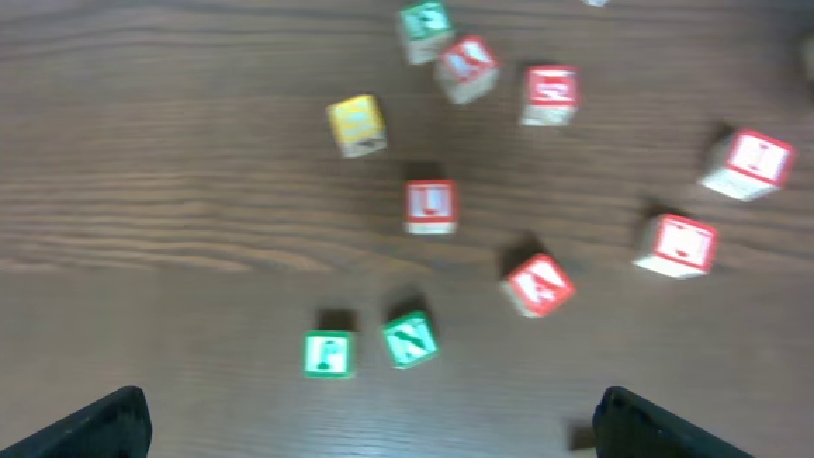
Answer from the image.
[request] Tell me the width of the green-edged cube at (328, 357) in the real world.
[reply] 1.2 in
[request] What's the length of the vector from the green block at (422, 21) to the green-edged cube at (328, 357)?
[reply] 9.8 in
